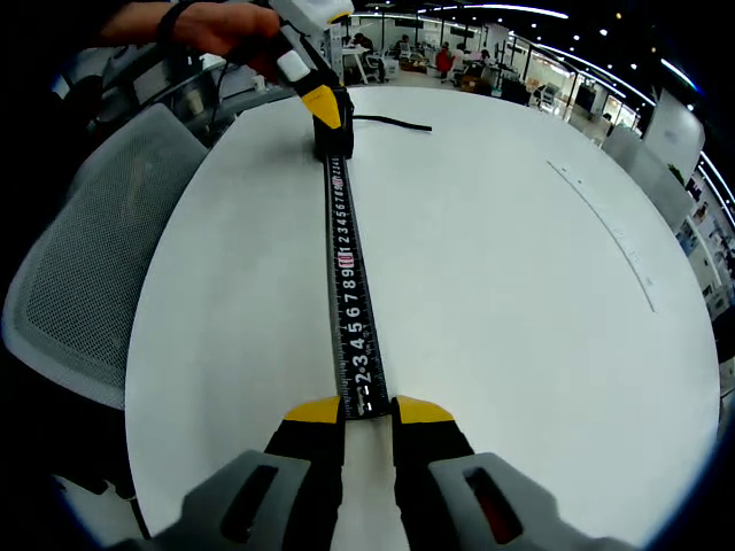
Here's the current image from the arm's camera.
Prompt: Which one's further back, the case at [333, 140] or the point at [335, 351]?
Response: The case at [333, 140].

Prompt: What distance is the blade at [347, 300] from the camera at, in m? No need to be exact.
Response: About 0.15m.

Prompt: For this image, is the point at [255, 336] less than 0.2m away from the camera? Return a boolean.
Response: True

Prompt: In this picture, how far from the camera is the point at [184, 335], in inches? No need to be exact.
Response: Roughly 6in.

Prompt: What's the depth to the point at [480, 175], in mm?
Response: I'd say 250mm.

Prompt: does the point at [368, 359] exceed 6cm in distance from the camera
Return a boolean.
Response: True

